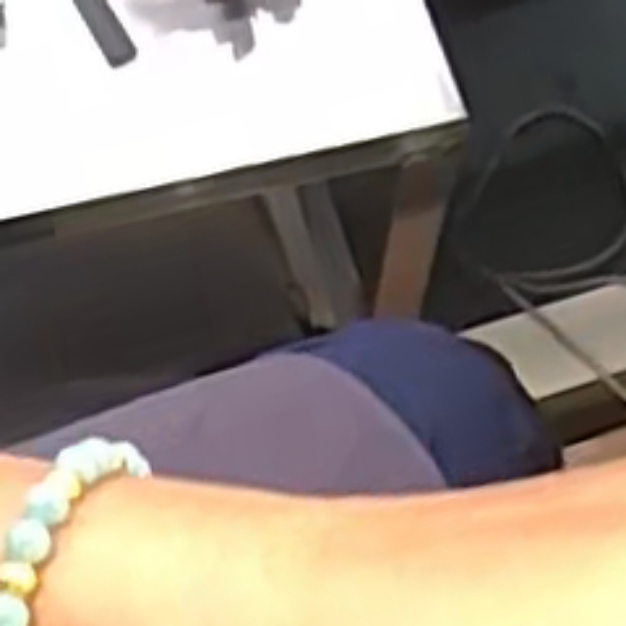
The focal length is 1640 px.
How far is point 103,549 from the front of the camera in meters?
0.271

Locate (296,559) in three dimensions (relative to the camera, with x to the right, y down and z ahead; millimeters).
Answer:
(-3, 39, 266)

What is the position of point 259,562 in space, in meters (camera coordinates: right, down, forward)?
(-0.009, 0.040, 0.266)

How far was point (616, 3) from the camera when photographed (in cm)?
139.7

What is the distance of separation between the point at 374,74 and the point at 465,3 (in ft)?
2.079

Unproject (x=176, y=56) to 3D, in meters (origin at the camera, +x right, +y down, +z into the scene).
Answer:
(-0.067, -0.125, 0.792)

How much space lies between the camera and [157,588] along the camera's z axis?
0.263m

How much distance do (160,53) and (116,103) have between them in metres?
0.034

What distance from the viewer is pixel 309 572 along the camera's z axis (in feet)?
0.866

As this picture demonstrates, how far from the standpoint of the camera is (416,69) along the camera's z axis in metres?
0.778

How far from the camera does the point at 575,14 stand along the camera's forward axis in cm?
139.3

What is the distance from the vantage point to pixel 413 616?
0.841 ft

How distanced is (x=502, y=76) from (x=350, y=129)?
62.1cm

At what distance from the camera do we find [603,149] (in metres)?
1.368

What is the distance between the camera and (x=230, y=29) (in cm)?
79.3
